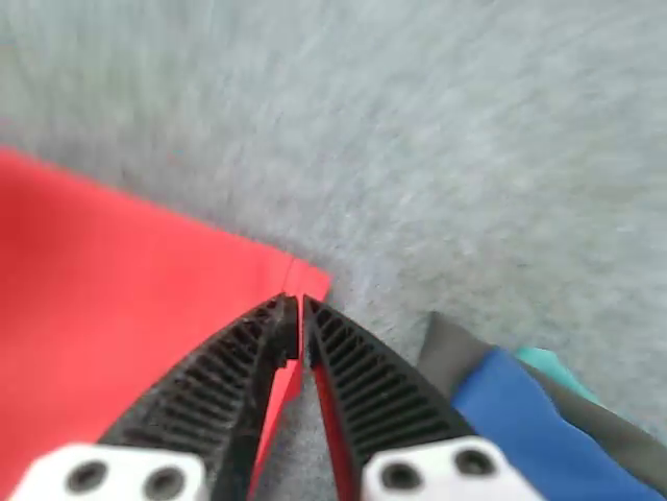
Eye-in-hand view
- Give me the depth of the surface at column 181, row 347.
- About 0.203 m from the camera.
- Order the surface at column 88, row 112 and the surface at column 430, row 466 by distance to the camera: which is closest?
- Pretty sure it's the surface at column 430, row 466.
- what depth is the surface at column 212, row 118 at
- About 0.202 m from the camera.
- Hey, which is nearer the camera, the surface at column 468, row 173 or the surface at column 519, row 459?
- The surface at column 519, row 459 is closer.
- Find the depth of the surface at column 106, row 236.
- Somewhere near 0.195 m.
